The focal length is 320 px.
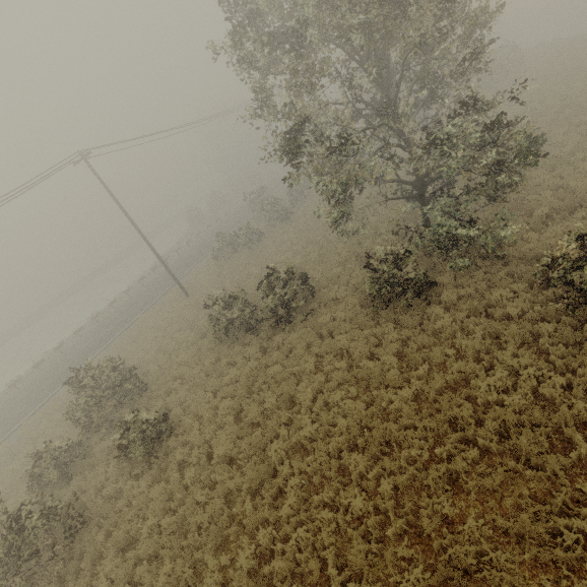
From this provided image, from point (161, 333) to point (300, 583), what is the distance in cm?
1814

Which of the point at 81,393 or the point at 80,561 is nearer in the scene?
the point at 80,561

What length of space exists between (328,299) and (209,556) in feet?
35.1

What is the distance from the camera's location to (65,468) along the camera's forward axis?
571 inches

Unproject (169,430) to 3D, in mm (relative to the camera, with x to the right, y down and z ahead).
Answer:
(-5257, 5753, 14144)

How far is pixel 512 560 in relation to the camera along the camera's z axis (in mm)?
6267

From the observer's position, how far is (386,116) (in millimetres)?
11522

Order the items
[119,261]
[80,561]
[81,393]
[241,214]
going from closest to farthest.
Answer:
[80,561], [81,393], [241,214], [119,261]

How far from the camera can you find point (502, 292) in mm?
10802

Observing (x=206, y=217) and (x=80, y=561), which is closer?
(x=80, y=561)

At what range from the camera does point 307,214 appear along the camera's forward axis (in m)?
29.2

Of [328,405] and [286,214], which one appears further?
[286,214]

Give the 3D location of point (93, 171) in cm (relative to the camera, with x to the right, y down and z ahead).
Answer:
(-1326, -820, 2169)

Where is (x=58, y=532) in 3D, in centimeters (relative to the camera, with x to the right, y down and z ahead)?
(-842, 855, 1221)

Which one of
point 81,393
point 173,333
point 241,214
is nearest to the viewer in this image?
point 81,393

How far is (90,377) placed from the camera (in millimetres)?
15022

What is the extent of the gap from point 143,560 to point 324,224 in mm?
20861

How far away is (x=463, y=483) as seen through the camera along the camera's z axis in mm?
7420

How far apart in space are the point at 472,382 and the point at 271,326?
9142mm

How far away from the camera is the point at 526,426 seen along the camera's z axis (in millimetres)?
7580

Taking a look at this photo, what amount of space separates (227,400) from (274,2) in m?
15.2
